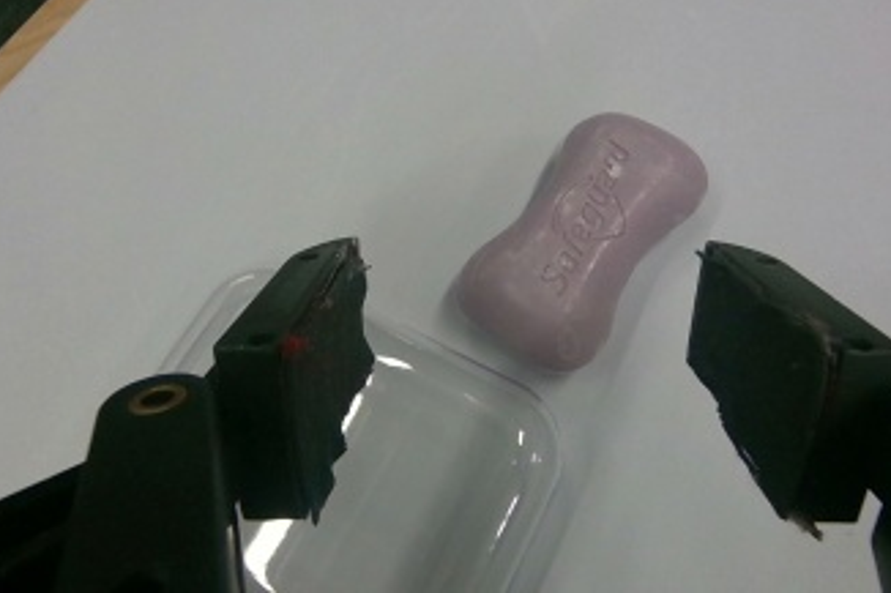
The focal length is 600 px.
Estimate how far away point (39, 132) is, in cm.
26.8
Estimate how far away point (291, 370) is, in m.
0.07
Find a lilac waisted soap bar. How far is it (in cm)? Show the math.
Position in the image: (621, 187)
Edges: (505, 344), (661, 129)
Size in the image = sqrt((661 - 505)^2 + (344 - 129)^2) = 266 px
Physical size: about 8.8 cm
Depth = focal length * physical size / size in the image = 600 * 8.8 / 266 = 19.8 cm
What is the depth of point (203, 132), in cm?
25.7
